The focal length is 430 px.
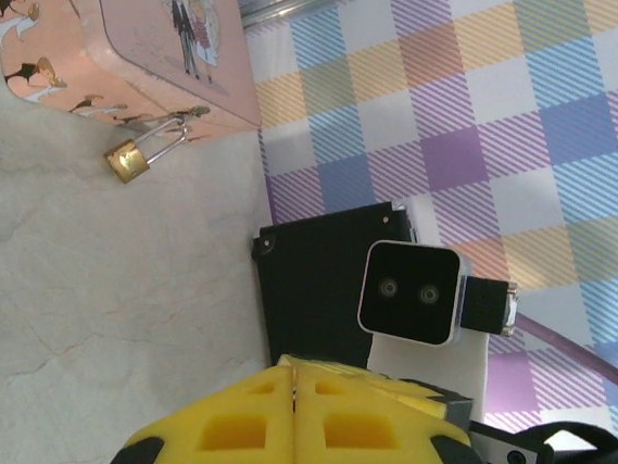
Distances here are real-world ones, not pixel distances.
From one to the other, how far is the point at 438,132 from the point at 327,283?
1.069 feet

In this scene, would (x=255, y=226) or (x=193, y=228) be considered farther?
(x=255, y=226)

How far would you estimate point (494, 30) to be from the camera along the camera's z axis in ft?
2.196

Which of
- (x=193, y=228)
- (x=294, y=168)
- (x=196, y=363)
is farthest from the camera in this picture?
(x=294, y=168)

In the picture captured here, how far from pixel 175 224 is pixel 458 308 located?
318mm

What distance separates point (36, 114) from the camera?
28.6 cm

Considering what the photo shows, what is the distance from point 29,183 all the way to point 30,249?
0.146ft

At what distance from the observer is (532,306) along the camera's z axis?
2.120ft

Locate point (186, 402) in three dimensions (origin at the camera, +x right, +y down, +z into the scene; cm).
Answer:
(-11.3, 15.7, 38.7)

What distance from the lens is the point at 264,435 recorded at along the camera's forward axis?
0.227ft

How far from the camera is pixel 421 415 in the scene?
0.228ft

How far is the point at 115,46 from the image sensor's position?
249 millimetres

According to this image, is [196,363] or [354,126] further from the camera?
[354,126]

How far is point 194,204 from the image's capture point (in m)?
0.469

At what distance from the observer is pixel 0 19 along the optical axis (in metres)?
0.265

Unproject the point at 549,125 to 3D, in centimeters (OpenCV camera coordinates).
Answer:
(35.7, -15.9, 64.4)

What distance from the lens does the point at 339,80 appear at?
738mm

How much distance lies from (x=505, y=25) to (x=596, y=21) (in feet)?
0.394

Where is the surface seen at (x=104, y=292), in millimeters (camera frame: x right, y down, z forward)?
(-156, 46, 318)

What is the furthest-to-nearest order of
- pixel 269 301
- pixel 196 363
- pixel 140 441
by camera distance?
pixel 269 301
pixel 196 363
pixel 140 441

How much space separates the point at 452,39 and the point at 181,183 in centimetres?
50.4

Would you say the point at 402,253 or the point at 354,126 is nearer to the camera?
the point at 402,253

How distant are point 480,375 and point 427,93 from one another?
59.9 cm
